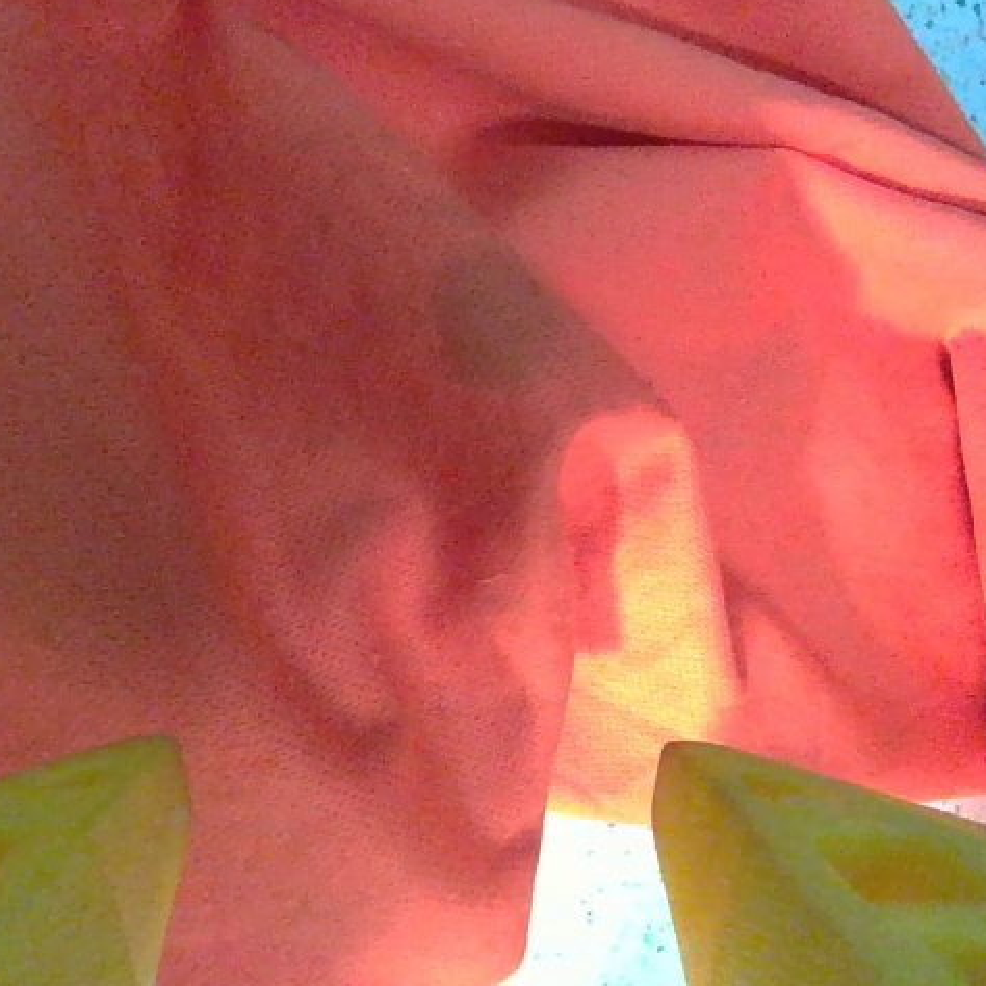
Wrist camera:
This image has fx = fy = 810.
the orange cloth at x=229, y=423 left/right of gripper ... Left.
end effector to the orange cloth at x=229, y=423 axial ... 2.7 in.
